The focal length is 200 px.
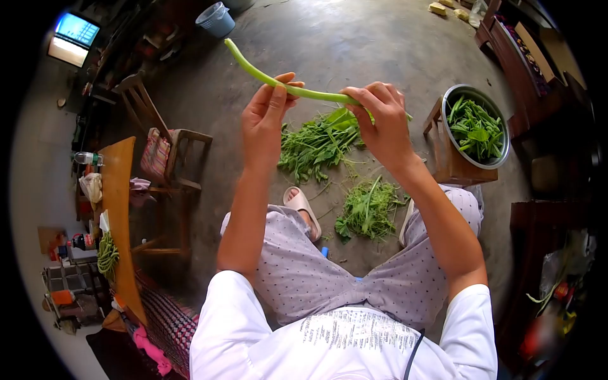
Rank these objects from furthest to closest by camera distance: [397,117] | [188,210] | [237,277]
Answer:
[188,210] → [237,277] → [397,117]

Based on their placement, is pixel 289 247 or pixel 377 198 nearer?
pixel 289 247

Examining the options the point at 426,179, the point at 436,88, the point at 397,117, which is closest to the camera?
the point at 397,117

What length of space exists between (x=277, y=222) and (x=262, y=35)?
4.188 ft

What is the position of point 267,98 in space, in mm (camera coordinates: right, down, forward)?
(-51, -119, 229)

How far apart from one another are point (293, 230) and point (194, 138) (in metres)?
0.804

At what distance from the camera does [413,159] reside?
240 mm

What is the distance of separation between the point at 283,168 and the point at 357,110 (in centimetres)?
66.6

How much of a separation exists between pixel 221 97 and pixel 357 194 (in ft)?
3.337

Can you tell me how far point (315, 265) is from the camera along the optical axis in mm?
474

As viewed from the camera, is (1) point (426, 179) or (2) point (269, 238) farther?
(2) point (269, 238)

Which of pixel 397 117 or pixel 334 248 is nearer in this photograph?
pixel 397 117

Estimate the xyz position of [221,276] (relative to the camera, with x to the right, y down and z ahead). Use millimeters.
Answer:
(-151, 153, 300)

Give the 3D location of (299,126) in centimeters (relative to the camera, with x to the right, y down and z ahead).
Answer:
(-3.2, -30.4, 89.1)

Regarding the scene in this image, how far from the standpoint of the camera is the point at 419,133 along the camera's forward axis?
74.5 cm

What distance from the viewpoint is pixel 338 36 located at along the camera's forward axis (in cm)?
86.9

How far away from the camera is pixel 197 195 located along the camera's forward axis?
41.13 inches

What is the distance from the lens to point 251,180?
264mm

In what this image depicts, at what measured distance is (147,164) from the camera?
0.869 m

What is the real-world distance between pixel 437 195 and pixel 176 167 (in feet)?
3.448

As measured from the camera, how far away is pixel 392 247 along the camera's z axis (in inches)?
28.98

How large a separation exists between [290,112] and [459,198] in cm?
81.4

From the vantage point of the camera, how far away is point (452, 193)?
29.6 cm
